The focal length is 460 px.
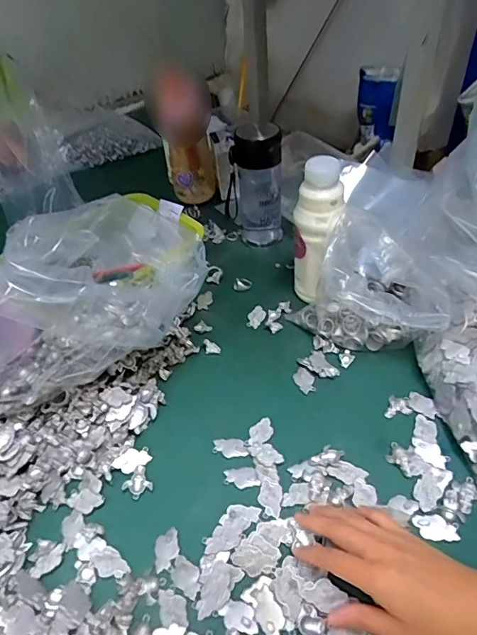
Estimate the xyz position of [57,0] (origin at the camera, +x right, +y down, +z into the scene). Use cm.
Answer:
(-67.4, -118.5, 170.5)

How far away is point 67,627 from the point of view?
366mm

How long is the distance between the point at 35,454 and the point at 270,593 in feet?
0.862

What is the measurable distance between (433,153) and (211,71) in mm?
1163

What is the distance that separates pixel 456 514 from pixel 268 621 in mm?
192

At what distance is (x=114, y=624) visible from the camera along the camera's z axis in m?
0.368

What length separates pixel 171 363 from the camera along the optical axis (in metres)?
0.571

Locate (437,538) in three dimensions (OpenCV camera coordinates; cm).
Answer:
(17.5, 19.5, 40.3)

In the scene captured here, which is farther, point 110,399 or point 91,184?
point 91,184

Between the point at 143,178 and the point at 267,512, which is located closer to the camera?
the point at 267,512

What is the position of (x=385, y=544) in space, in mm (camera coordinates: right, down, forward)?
(113, 176, 353)

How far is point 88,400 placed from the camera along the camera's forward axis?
49.9 centimetres

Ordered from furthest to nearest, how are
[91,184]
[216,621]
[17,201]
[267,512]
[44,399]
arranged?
[91,184], [17,201], [44,399], [267,512], [216,621]

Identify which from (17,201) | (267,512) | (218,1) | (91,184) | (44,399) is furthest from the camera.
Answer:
(218,1)

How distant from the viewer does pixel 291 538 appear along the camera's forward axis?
0.409m

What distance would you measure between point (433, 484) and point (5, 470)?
415mm

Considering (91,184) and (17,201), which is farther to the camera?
(91,184)

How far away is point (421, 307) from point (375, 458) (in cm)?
17.4

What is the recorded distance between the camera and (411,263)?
52.3 centimetres

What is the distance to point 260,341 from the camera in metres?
0.597

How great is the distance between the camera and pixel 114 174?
991 millimetres

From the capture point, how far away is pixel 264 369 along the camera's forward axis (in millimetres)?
565

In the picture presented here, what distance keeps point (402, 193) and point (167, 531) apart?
1.904ft
